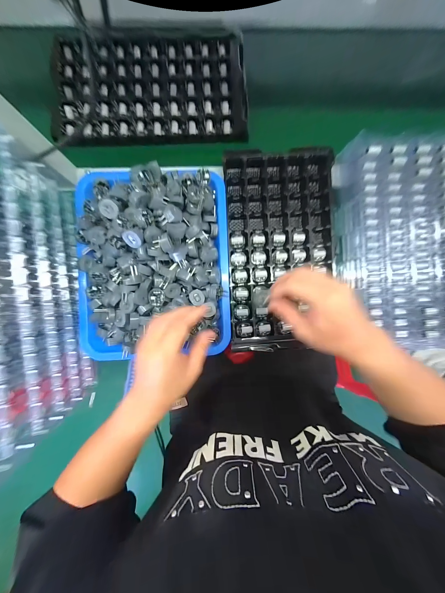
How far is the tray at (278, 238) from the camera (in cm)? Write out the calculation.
Edges: (260, 152), (268, 351)
Physical size ≈ 37.1 cm
Size in pixels = √((268 - 260)² + (351 - 152)²) = 199 px
Focal length ≈ 210 px
Depth = focal length · physical size / size in pixels = 210 · 37.1 / 199 = 39.2 cm
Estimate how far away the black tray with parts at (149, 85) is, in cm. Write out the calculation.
Edges: (53, 83), (245, 83)
Physical size ≈ 36.3 cm
Size in pixels = 245 - 53 = 192 px
Depth = focal length · physical size / size in pixels = 210 · 36.3 / 192 = 39.7 cm
